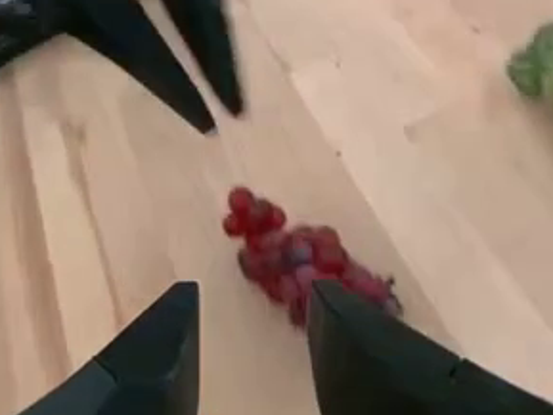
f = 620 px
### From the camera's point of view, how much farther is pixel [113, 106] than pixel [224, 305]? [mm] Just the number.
126

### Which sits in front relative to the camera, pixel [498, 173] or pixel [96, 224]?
pixel [498, 173]

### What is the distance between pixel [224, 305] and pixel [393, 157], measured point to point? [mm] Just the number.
152

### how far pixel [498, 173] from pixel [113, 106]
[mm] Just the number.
321

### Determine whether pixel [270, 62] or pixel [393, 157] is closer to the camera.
pixel [393, 157]

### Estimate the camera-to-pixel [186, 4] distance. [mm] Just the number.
225

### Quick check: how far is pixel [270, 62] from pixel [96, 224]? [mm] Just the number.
195

